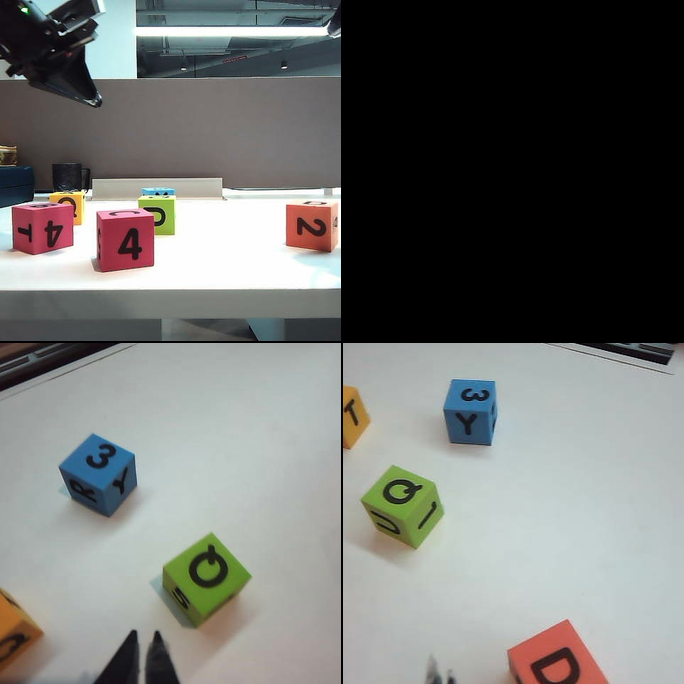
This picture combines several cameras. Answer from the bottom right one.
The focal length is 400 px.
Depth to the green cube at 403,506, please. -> around 36.4 cm
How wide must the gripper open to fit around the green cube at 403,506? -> around 7.0 cm
